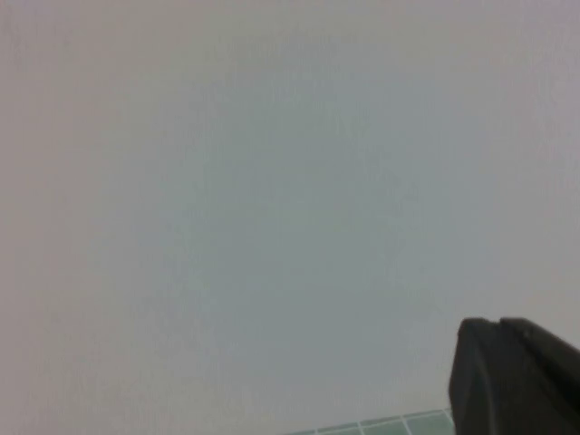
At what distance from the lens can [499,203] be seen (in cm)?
56.6

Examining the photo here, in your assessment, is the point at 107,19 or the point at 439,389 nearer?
the point at 107,19

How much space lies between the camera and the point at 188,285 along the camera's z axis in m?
0.539

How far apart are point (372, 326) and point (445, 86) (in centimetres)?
25.5

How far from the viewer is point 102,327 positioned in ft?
1.767

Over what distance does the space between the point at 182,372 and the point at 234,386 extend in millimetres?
57

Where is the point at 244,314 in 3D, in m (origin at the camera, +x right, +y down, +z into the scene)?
(-0.040, 0.090, 0.558)

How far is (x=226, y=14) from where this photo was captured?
46.5cm

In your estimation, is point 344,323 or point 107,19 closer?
point 107,19

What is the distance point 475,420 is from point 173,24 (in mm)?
433

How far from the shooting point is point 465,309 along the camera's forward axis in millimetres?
600

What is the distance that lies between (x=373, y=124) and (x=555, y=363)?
0.442 meters

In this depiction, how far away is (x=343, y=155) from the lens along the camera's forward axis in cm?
52.2

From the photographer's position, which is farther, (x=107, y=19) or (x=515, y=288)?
(x=515, y=288)

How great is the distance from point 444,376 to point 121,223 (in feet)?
1.279

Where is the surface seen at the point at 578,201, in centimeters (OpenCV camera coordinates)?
(30.8, -2.5, 58.0)

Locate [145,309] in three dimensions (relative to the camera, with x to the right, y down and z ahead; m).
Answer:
(-0.136, 0.083, 0.539)

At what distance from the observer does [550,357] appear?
0.094 meters

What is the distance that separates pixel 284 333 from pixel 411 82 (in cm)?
27.9

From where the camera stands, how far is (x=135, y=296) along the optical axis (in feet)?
1.750

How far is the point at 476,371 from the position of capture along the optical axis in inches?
3.88
